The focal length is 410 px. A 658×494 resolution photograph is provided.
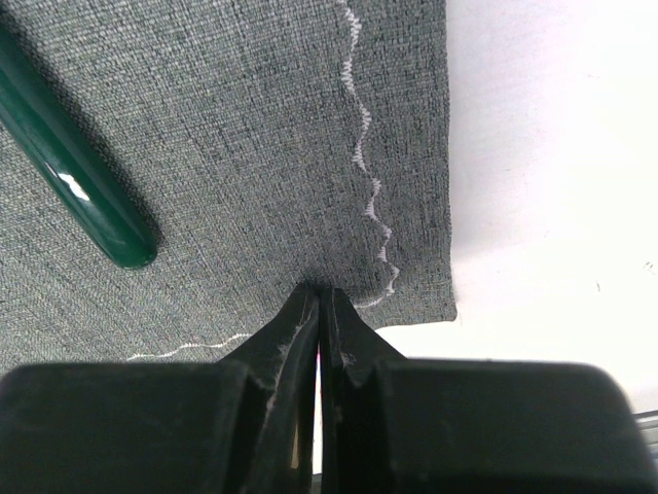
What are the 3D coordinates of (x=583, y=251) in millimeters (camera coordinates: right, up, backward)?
(95, -3, -147)

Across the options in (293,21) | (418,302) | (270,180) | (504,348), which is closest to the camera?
(293,21)

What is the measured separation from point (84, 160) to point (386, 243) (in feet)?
0.30

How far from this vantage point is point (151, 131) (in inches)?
4.12

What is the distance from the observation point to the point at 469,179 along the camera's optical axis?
122 mm

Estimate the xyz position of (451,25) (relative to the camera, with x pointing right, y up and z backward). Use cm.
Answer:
(2.9, 5.1, -9.3)

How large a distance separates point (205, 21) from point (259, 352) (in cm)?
7.3

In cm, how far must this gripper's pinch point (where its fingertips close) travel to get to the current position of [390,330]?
3.8

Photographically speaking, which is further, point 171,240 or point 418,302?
point 418,302

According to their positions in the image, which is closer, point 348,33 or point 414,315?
point 348,33

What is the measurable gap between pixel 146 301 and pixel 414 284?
9.8 centimetres

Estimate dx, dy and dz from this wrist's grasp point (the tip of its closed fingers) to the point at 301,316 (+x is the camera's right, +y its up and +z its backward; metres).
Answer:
(-0.004, -0.001, 0.042)

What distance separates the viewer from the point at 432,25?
0.09 m

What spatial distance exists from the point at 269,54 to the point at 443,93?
0.04 metres

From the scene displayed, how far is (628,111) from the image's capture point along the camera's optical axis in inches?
4.40

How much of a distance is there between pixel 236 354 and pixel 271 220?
5.3 centimetres

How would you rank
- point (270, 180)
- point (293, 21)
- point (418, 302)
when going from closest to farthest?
point (293, 21)
point (270, 180)
point (418, 302)

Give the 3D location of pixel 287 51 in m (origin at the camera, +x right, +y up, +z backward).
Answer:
(-0.009, 0.045, -0.094)

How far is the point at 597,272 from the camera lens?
0.15 m

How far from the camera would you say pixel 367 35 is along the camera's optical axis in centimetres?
9.3

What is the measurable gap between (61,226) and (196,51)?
70 mm

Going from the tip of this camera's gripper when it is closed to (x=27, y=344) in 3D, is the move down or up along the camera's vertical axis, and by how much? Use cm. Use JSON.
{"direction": "down", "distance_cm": 1.9}

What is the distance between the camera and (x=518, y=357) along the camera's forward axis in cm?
19.0

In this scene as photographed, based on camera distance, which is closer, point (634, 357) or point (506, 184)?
point (506, 184)

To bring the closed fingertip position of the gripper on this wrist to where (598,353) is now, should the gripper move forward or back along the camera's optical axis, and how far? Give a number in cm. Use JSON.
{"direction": "forward", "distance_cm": 4.5}

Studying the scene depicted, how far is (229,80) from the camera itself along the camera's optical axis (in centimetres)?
9.7

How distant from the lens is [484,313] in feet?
0.54
